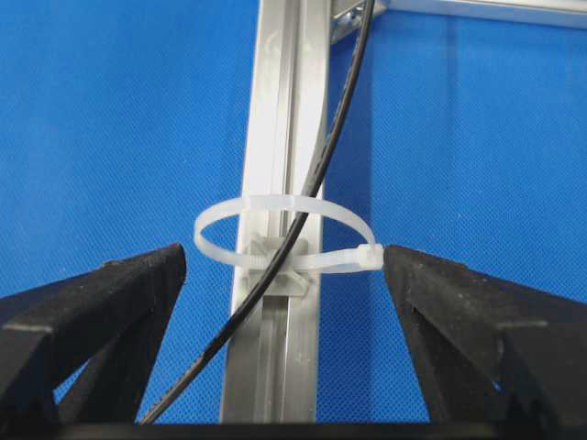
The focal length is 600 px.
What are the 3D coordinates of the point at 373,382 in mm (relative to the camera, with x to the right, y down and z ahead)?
(31, 56, 217)

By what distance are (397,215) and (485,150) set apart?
0.053 m

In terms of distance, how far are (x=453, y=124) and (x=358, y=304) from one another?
9.6 cm

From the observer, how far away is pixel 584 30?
0.954 feet

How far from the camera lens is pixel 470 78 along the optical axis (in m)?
0.276

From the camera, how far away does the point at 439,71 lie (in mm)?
277

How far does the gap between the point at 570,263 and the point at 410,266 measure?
13.4cm

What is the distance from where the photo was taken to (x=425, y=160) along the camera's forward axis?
0.257 metres

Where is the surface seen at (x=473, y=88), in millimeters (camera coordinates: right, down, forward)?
(85, -64, 274)

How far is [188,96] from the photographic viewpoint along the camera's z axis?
0.262 metres

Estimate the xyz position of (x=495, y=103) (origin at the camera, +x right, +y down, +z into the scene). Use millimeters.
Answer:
(94, -57, 271)

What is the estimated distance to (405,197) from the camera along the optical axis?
0.249 metres

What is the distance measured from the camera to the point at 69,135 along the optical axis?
9.88 inches

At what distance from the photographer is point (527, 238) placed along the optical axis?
244mm

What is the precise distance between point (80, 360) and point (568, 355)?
77 millimetres

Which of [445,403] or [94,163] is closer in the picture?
[445,403]

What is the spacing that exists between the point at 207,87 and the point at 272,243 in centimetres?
9.7

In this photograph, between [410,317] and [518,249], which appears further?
[518,249]

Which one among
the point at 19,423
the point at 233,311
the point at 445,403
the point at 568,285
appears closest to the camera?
the point at 19,423

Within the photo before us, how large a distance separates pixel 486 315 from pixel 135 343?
74mm

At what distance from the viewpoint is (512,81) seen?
0.908 feet

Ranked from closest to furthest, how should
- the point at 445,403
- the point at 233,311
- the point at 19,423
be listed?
the point at 19,423 < the point at 445,403 < the point at 233,311

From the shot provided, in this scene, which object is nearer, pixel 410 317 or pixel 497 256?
pixel 410 317
